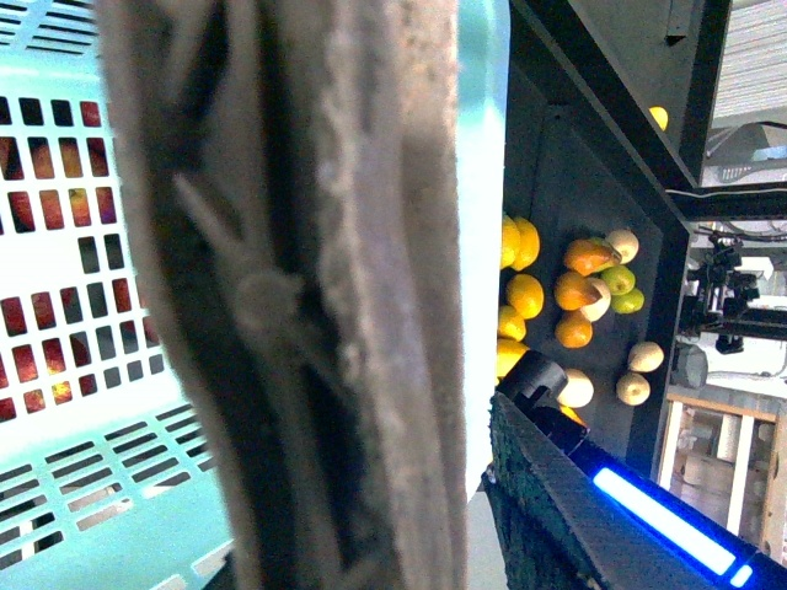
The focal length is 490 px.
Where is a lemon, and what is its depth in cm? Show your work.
Location: (523, 291)
Endpoints: (511, 280), (540, 309)
Apparent size = sqrt((540 - 511)**2 + (309 - 280)**2) = 41 px
Actual size ~ 7.1 cm
Depth = focal length * actual size / apparent size = 490 * 7.1 / 41 = 84.9 cm
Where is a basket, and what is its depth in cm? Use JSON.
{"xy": [111, 497], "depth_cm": 24.0}
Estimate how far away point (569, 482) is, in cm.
7.3
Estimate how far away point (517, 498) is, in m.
0.083
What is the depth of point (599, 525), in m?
0.066
